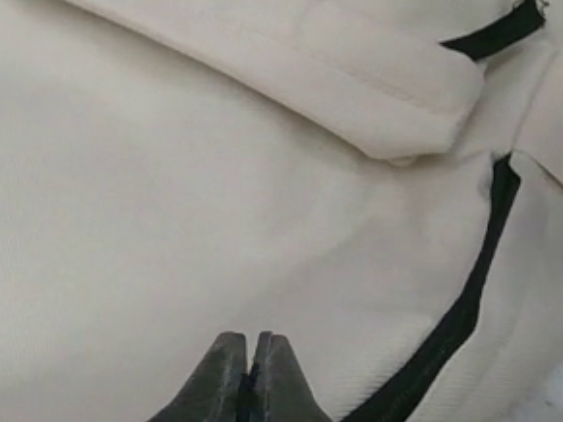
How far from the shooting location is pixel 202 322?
234 millimetres

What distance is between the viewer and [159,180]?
0.248m

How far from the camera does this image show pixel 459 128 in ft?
0.851

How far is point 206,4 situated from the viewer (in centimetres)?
25.6

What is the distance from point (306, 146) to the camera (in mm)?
262

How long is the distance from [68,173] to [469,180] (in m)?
0.122

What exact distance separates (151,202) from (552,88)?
13.8cm

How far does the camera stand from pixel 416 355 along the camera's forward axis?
0.201 m

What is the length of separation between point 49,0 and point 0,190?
0.208 feet

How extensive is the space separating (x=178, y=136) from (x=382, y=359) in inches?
3.73

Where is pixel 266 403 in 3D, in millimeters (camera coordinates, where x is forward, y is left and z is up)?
(106, 2, -25)

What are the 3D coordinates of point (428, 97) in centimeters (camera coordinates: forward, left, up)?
(25.8, -4.5, 3.4)

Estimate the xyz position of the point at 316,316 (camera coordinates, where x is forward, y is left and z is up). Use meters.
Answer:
(0.227, -0.010, -0.029)

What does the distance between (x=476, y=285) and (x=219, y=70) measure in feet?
0.326

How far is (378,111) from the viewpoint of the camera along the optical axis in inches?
10.08

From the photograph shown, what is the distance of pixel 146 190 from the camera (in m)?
0.246

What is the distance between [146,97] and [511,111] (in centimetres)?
11.9

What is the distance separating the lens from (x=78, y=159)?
246 mm
